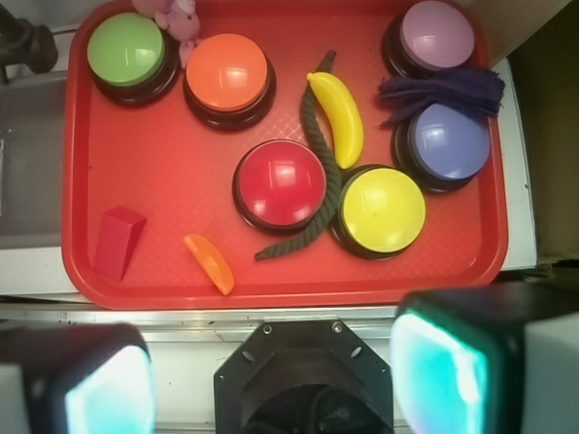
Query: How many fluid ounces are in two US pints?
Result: Two US pints equal 32 US fluid ounces.
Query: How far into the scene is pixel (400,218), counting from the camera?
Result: 27.1 centimetres
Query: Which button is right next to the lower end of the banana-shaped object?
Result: The yellow button
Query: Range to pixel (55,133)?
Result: 30.8 centimetres
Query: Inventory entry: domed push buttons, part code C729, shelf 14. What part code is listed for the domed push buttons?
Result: The part code listed is C729.
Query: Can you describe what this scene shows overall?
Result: A red tray holds six round, domed buttons in different colours, along with a banana-shaped object, a dark rope-like strip, a bunched dark cloth and a few small items. A pink plush-looking toy sits at the top left edge of the tray. Parts of a black gripper are visible along the bottom.
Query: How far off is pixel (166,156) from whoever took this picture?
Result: 29.9 centimetres
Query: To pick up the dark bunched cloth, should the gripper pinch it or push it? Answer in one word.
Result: Pinch
